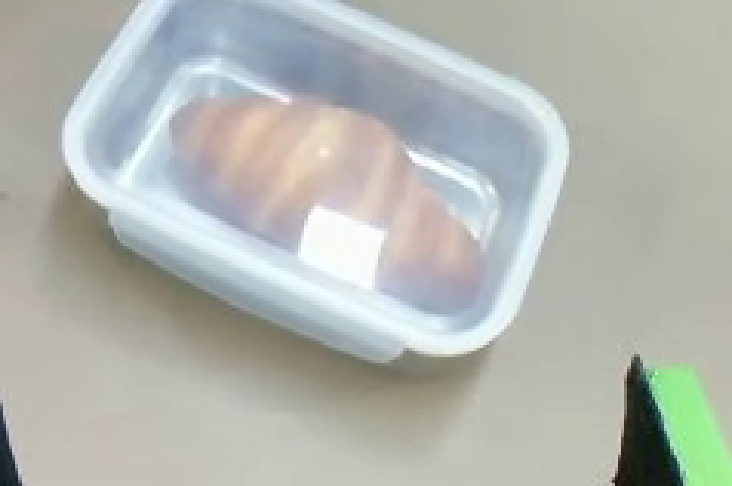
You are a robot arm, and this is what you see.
the container at (222, 38) breadth = 0.138 m
real length of the container at (222, 38) = 0.197 m
